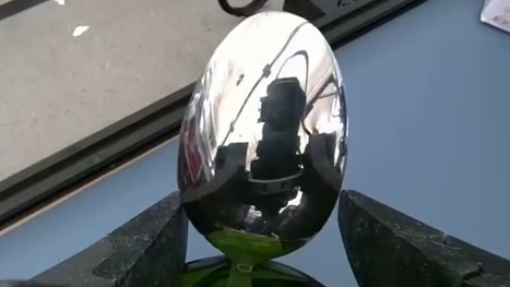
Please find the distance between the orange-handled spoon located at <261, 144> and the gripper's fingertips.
1.0 in
